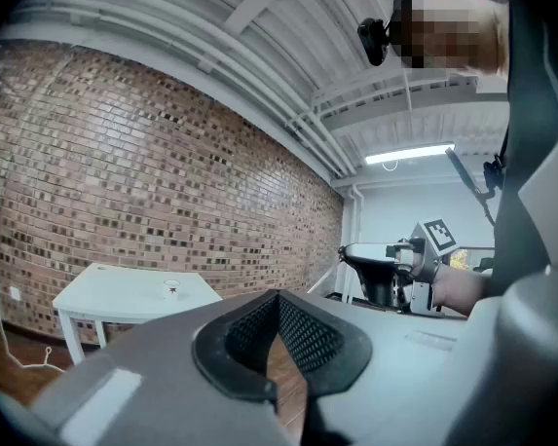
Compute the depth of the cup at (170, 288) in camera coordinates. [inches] The depth is 22.5 in.
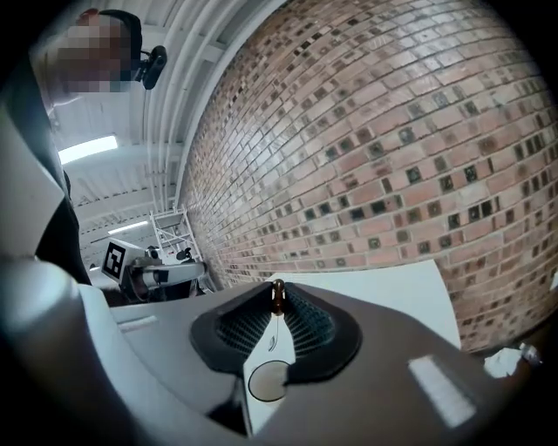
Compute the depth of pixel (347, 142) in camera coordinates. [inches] The depth is 15.4 in.
